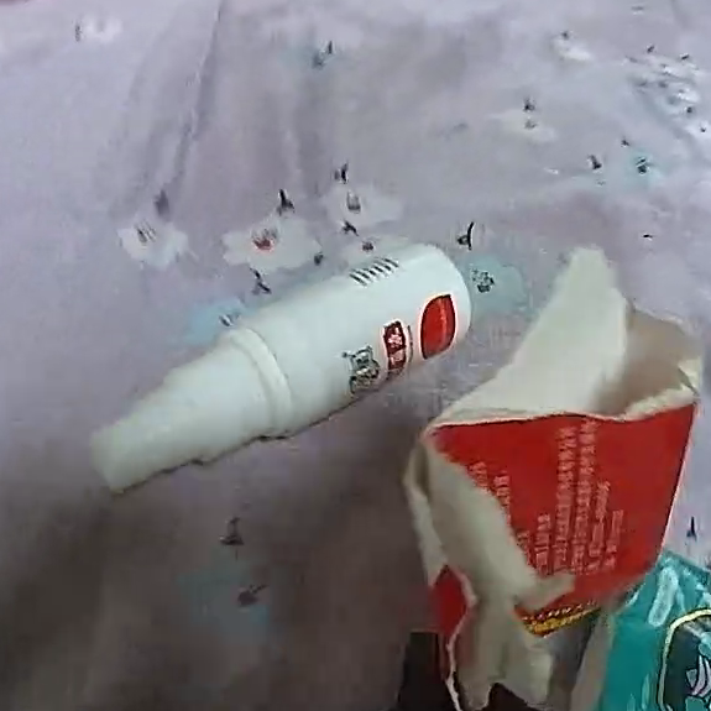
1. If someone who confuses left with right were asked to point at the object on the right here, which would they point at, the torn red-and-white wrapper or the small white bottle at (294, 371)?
the small white bottle
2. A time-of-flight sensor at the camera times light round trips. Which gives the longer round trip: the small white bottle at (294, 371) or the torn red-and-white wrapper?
the small white bottle
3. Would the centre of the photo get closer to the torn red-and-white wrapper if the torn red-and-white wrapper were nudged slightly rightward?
no
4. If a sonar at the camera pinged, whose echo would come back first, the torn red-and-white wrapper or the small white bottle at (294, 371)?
the torn red-and-white wrapper
